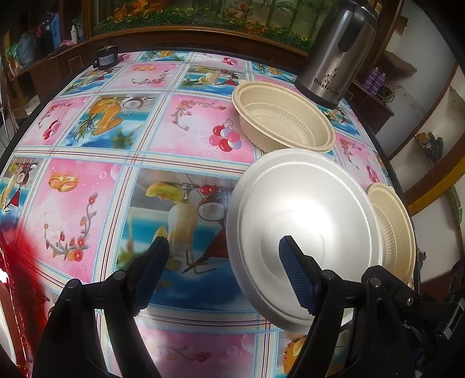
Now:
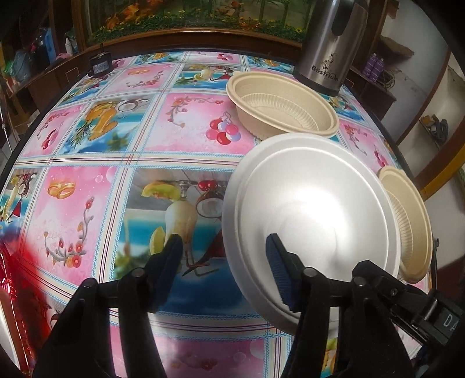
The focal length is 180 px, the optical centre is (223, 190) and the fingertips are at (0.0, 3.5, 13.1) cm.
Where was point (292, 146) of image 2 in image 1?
[291, 161]
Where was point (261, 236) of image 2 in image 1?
[257, 241]
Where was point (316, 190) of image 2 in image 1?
[308, 202]
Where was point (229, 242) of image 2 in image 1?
[232, 245]
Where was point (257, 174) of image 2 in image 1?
[258, 185]
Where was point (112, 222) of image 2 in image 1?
[115, 218]
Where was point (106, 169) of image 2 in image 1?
[110, 166]
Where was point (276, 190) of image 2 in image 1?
[273, 200]
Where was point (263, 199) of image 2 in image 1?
[260, 207]
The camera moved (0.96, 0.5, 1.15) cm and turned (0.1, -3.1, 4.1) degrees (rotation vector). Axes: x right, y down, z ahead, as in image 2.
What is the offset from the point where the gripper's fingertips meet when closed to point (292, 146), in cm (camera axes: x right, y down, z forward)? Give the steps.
In image 1: (291, 161)
Lens distortion: small
Without the rotation = (291, 161) rotated by (-0.1, 3.1, -4.1) degrees = (300, 155)
Parallax in y = 155 − 146 = 9 px, too small to triangulate
Depth ≈ 13.0 cm
Right of the camera ≈ 5.4 cm
Down from the camera ≈ -3.4 cm
From the fingertips = (right, down, depth) − fingertips = (5.4, -3.4, 13.0) − (0.0, 3.5, 13.1) = (5.4, -6.9, -0.1) cm
Between the fingers? no
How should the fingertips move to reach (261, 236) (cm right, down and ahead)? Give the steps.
In image 1: (257, 241)
Lens distortion: small
Without the rotation = (257, 241) rotated by (-0.1, 3.1, -4.1) degrees = (271, 239)
Parallax in x = 271 − 261 = 10 px
Pixels from centre = 271 − 223 = 48 px
Depth = (focal length × move right − pixels from centre × move ahead) / parallax = (180 × 0.96 − 48 × 1.15) / 10 = (172.8 − 55.2) / 10 = 117.6 / 10 = 11.8 cm
Right of the camera ≈ 2.6 cm
Down from the camera ≈ 3.2 cm
From the fingertips = (right, down, depth) − fingertips = (2.6, 3.2, 11.8) − (0.0, 3.5, 13.1) = (2.6, -0.3, -1.3) cm
Between the fingers? maybe
